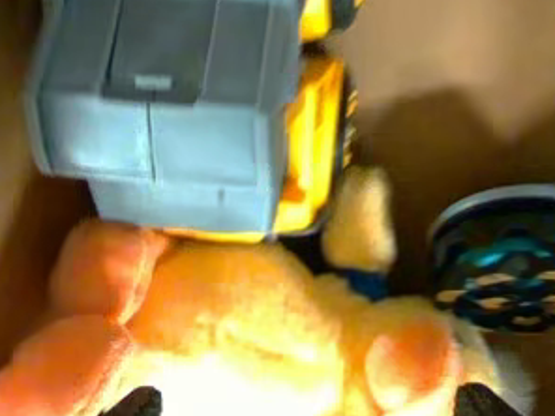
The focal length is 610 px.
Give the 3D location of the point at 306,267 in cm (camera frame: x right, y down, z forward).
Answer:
(0.9, 1.7, 17.7)

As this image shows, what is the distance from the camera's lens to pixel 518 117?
171 mm

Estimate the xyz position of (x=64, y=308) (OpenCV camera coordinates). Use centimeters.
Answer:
(-4.6, 2.2, 13.5)

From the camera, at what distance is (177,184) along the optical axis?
0.371 ft

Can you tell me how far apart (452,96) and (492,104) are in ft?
0.04

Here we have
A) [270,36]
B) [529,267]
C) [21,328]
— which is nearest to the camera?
[270,36]

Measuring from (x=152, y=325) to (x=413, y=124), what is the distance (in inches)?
3.66

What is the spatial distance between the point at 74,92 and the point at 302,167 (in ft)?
0.18

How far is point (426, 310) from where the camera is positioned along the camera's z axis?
16.4 cm

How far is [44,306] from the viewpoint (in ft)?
0.46

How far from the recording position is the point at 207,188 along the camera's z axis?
0.11 meters

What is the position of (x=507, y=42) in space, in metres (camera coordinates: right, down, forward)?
(0.063, -0.046, 0.163)

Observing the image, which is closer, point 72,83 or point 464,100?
point 72,83

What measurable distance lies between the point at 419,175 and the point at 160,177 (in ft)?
0.32

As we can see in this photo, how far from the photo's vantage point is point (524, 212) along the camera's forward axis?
160mm

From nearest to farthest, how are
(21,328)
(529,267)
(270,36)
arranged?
(270,36)
(21,328)
(529,267)

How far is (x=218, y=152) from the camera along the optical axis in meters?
0.11

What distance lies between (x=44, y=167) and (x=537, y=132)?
0.13 metres

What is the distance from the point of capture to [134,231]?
0.14 meters

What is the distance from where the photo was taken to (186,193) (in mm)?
116

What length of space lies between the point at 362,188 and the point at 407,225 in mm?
31

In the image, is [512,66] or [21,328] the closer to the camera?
[21,328]

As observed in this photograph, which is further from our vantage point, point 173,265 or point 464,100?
point 464,100
